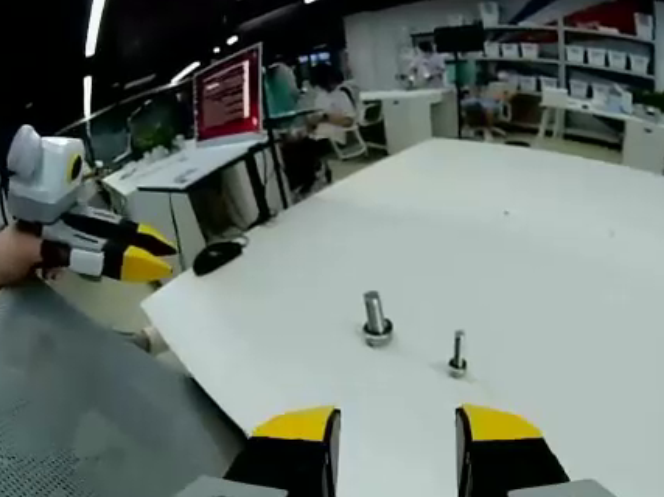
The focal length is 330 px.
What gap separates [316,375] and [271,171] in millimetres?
2550

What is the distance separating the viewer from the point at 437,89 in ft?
12.96

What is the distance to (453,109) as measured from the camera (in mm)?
3702

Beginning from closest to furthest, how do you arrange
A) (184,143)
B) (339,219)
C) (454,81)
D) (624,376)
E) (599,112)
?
(624,376) → (339,219) → (599,112) → (184,143) → (454,81)

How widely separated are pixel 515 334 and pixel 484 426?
31.0cm

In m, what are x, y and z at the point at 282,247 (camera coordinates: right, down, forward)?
(-0.099, -0.002, 0.647)

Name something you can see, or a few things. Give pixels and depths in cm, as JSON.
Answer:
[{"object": "bolt-like stud", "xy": [457, 353], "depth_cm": 30.3}]

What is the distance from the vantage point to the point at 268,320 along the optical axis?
0.46 metres

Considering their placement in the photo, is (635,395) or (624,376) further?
(624,376)

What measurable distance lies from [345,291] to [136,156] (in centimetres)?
396.9

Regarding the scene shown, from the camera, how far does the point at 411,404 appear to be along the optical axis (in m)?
0.29

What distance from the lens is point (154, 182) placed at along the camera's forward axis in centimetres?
76.5

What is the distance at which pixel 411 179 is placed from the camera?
33.64 inches

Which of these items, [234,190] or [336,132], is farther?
[336,132]

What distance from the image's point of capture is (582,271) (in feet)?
1.30

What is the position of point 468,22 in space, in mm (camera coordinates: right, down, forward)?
(2098, -3875, 4216)

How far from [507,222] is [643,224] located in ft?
1.07

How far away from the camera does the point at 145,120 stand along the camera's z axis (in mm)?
3687
